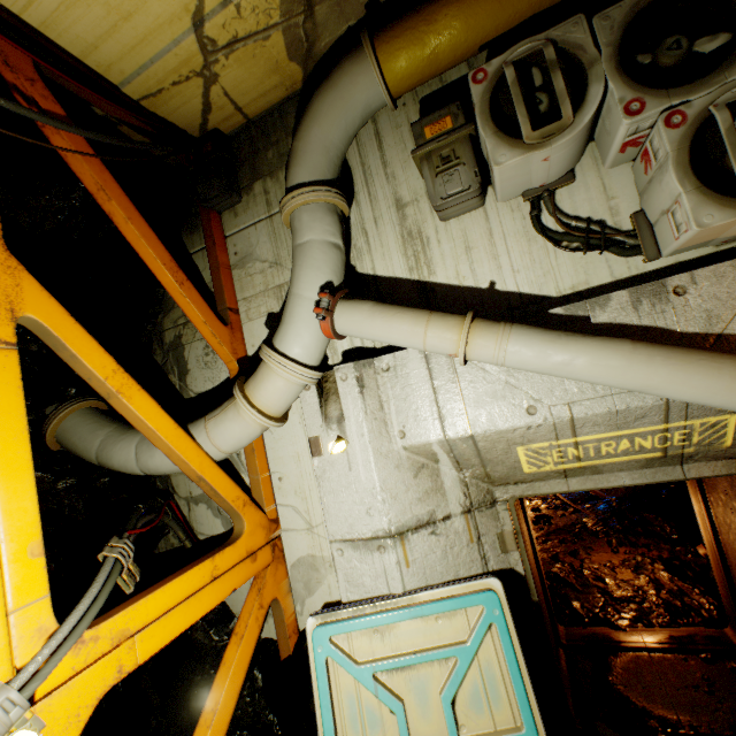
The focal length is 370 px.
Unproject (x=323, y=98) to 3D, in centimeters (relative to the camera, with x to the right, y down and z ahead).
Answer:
(-39, -235, 321)

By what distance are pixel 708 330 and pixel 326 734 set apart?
3.92 metres

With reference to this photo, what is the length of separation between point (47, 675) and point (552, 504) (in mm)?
9761

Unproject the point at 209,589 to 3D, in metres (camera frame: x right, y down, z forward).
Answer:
(-1.36, 1.90, 3.16)

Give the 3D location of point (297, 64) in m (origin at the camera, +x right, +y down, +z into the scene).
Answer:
(-0.72, -3.09, 3.75)

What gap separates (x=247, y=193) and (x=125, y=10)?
170 centimetres

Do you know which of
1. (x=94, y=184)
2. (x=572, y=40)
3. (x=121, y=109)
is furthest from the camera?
(x=121, y=109)

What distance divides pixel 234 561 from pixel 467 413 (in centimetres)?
257

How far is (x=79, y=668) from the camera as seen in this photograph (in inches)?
88.1

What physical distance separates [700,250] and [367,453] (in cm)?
305

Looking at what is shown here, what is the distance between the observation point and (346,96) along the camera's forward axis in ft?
10.5

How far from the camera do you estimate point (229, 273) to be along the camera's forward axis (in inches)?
173

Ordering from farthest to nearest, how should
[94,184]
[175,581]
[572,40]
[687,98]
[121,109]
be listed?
[121,109]
[94,184]
[175,581]
[572,40]
[687,98]

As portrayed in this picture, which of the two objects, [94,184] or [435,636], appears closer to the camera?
[435,636]

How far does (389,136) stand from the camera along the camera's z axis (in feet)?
12.1

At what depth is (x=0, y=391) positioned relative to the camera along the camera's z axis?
2213 mm

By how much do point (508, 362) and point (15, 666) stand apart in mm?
3481

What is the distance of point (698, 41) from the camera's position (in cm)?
237

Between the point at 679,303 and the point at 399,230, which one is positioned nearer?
the point at 679,303

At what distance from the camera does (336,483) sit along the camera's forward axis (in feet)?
11.2

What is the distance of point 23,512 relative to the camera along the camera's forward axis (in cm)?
218

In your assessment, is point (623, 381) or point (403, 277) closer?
point (623, 381)

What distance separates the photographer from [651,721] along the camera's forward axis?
11.6 feet
